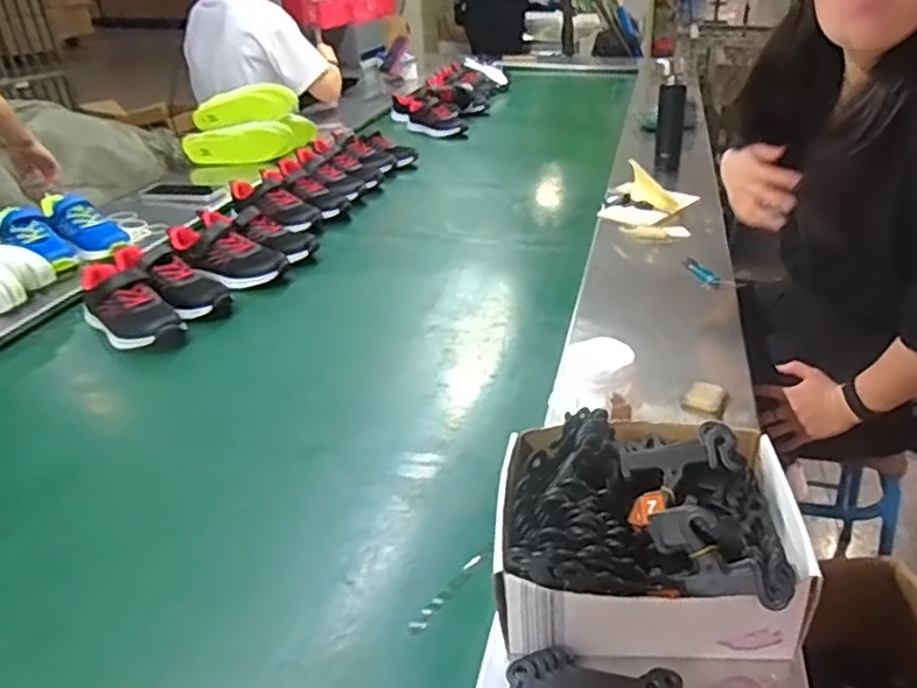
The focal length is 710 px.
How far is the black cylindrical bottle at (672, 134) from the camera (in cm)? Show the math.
Opposite edges: (674, 81), (666, 175)
True size parallel to the image plane: about 22.4 cm
Apparent size = sqrt((674 - 666)^2 + (175 - 81)^2) = 94 px
Depth = focal length * true size / apparent size = 710 * 22.4 / 94 = 169.2 cm
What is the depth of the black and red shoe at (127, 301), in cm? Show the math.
Opposite edges: (93, 262), (166, 346)
True size parallel to the image plane: about 16.2 cm
Apparent size = sqrt((166 - 93)^2 + (346 - 262)^2) = 111 px
Depth = focal length * true size / apparent size = 710 * 16.2 / 111 = 103.6 cm
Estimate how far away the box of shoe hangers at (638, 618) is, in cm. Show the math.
Opposite edges: (492, 546), (812, 543)
True size parallel to the image plane: about 25.9 cm
Apparent size = sqrt((812 - 492)^2 + (546 - 543)^2) = 320 px
Depth = focal length * true size / apparent size = 710 * 25.9 / 320 = 57.5 cm
